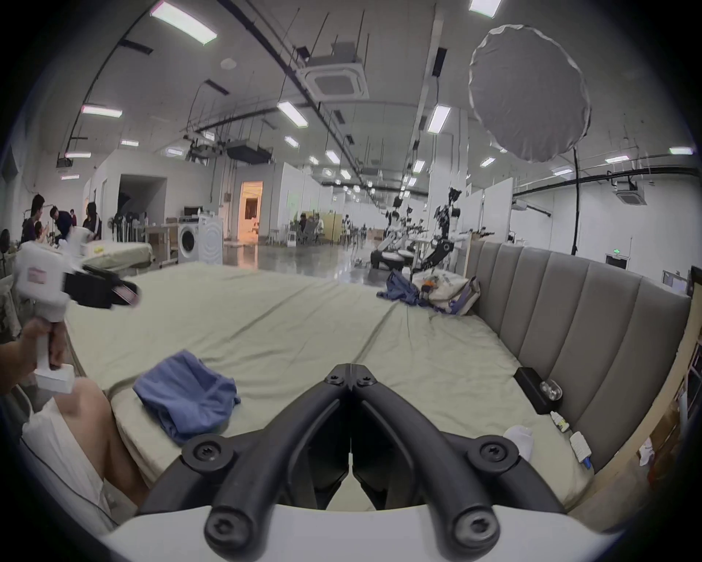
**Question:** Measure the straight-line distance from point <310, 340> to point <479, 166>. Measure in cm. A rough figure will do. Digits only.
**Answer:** 858

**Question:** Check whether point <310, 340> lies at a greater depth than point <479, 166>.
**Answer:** nope

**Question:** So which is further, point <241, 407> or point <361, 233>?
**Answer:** point <361, 233>

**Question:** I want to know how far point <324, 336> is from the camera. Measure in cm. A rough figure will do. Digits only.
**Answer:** 60

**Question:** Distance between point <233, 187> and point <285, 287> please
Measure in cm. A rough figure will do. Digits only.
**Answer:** 820

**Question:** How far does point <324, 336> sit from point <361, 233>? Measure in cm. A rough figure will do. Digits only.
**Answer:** 716

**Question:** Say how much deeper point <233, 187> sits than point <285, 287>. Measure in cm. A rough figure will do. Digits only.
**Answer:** 587

